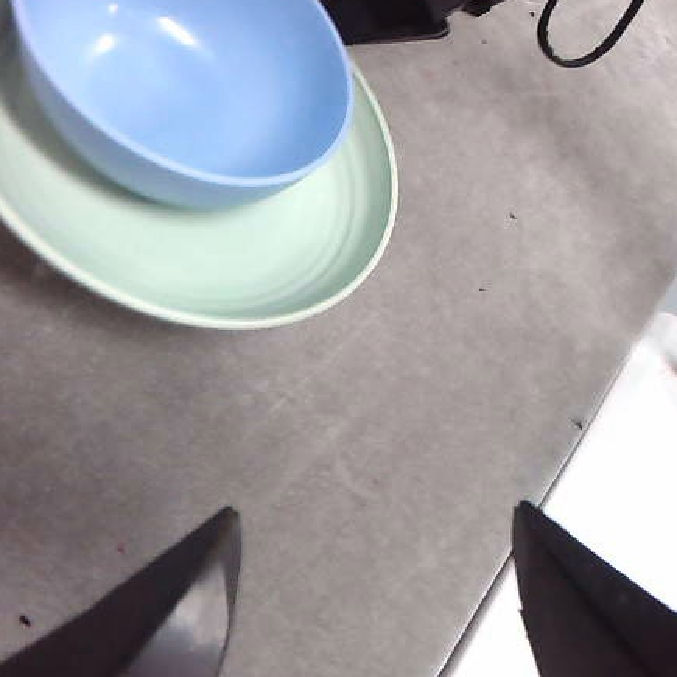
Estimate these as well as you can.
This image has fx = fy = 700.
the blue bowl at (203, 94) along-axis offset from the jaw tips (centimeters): 30.7
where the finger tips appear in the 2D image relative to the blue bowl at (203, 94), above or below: below
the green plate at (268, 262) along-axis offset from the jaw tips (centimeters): 27.1
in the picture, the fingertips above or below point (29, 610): above
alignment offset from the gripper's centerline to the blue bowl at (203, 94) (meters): left: 0.097, up: 0.069
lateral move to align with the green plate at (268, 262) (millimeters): left: 61
